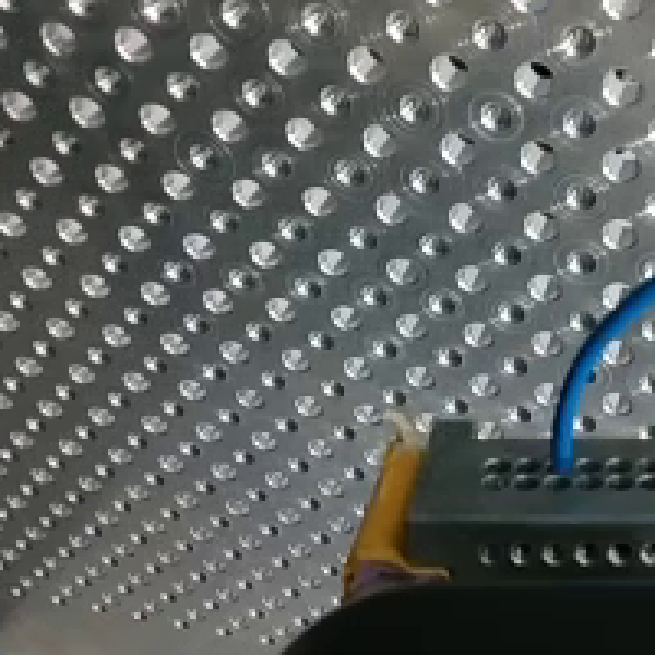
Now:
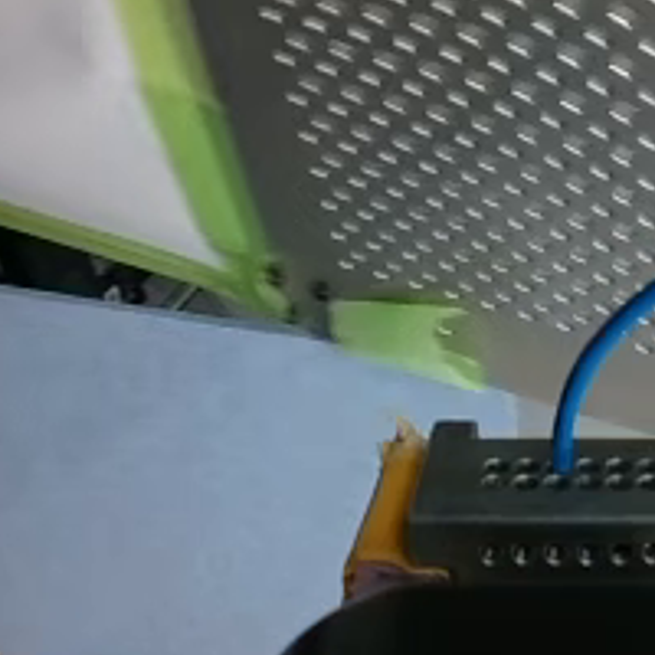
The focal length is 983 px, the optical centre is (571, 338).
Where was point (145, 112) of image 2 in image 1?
out of view
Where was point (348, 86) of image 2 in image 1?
out of view
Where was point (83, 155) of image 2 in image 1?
out of view
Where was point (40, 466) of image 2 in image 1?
out of view
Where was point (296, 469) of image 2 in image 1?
out of view
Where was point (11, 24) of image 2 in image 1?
out of view
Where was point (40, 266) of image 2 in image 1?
out of view
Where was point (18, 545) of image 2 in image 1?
out of view
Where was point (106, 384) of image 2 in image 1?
out of view
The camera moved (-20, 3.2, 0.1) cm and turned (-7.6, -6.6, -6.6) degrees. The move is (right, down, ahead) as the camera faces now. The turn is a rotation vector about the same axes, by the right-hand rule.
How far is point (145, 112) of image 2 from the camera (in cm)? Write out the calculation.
In image 1: out of view, so can't triangulate
Estimated depth ≈ 47.8 cm
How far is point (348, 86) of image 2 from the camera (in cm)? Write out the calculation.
In image 1: out of view, so can't triangulate
Estimated depth ≈ 41.7 cm
